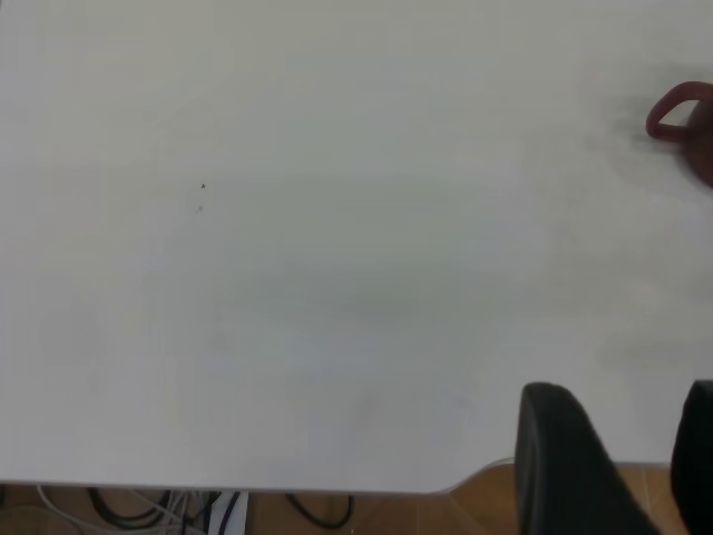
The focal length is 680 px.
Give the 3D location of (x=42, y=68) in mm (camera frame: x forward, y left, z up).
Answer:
(635, 296, 191)

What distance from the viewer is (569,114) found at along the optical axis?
0.602 meters

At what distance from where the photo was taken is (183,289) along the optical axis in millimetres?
531

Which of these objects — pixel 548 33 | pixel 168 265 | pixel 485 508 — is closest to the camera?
pixel 168 265

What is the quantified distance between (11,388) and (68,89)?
280 mm

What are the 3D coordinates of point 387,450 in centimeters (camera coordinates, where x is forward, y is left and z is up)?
(47.3, -1.6, -12.1)

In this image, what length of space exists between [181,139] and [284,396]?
25.2 cm

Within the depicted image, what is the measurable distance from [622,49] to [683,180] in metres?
0.147

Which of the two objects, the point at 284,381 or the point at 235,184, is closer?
the point at 284,381

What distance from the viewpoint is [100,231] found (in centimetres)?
55.6

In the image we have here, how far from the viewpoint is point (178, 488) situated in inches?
18.29

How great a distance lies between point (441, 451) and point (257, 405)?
13.4 centimetres

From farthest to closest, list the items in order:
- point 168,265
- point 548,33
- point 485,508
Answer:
point 485,508, point 548,33, point 168,265

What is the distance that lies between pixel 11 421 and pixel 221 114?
301mm

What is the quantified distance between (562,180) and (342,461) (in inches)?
11.54

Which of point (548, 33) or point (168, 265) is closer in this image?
point (168, 265)

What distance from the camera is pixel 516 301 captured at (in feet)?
1.713

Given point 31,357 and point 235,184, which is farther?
point 235,184

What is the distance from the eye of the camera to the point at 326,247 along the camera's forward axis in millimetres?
546

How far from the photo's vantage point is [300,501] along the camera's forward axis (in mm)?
1322

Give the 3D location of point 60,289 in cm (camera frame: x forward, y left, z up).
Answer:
(53.3, 23.5, -1.0)

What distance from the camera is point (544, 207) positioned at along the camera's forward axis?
1.835 feet

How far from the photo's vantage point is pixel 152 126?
0.603 m
